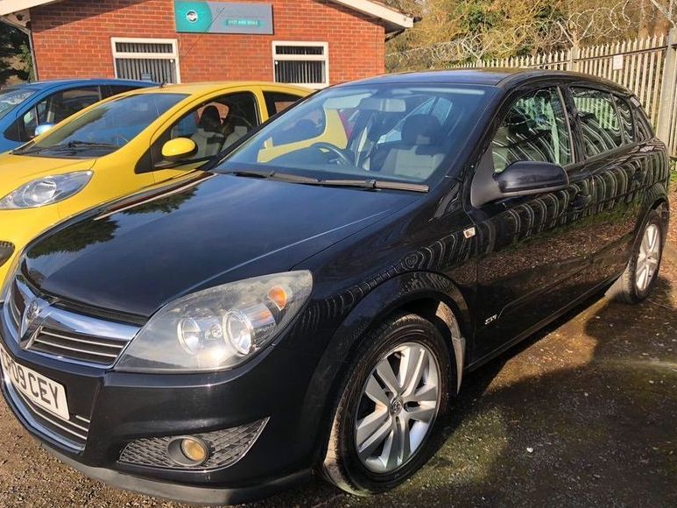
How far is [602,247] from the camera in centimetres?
373

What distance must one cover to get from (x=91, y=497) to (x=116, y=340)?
928mm

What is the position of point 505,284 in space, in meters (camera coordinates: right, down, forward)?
(0.80, 0.14, 2.92)

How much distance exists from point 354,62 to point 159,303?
13.8 metres

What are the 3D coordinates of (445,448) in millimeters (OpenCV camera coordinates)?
(488, 887, 2798)

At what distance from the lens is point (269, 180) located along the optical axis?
3.01 meters

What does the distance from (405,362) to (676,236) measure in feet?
15.6

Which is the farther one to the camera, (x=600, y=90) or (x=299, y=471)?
(x=600, y=90)

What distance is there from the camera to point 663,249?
5178 millimetres

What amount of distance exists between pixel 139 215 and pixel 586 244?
96.4 inches

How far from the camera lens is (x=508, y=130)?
311cm

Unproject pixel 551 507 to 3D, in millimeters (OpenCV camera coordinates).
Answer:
(838, 998, 2410)

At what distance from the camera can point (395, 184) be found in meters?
2.73

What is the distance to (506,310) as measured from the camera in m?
2.98

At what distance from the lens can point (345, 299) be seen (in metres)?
2.14

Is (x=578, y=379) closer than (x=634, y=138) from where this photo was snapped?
Yes

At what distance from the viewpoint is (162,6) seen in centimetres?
1327

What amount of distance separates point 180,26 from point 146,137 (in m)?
10.1

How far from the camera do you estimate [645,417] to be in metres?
3.07

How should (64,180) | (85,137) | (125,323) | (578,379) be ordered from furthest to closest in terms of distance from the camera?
(85,137) > (64,180) > (578,379) > (125,323)

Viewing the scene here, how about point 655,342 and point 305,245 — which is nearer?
point 305,245

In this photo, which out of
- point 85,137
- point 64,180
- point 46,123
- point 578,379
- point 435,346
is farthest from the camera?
point 46,123

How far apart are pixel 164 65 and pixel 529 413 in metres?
12.7
